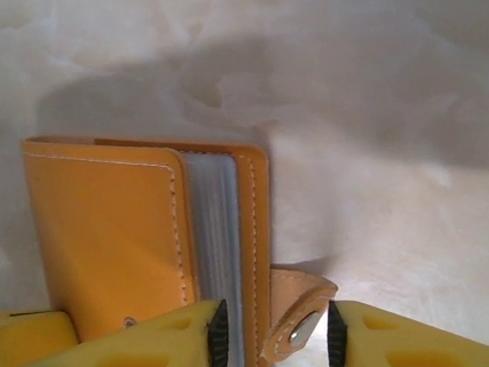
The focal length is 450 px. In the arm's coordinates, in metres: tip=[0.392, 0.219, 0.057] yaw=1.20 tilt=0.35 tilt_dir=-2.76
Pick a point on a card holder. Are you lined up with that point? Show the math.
Card holder: pixel (111, 199)
Where the gripper would land: (314, 239)
Offset right in the picture ~ -0.051 m
Offset up in the picture ~ 0.018 m
Picture right, in the arm's axes = (cos(yaw), sin(yaw)) = (cos(1.20), sin(1.20)) = (0.362, 0.932)
Picture up, in the arm's axes = (-sin(yaw), cos(yaw)) = (-0.932, 0.362)
Move = offset right * picture right + offset up * picture up = -0.051 * (0.362, 0.932) + 0.018 * (-0.932, 0.362) = (-0.035, -0.041) m
New position = tip + move = (0.392, 0.219) + (-0.035, -0.041) = (0.357, 0.178) m
Length of the move = sqrt((-0.035)**2 + (-0.041)**2) = 0.054 m
Lined up (within 0.02 m)? 0.054 >= 0.02, so no
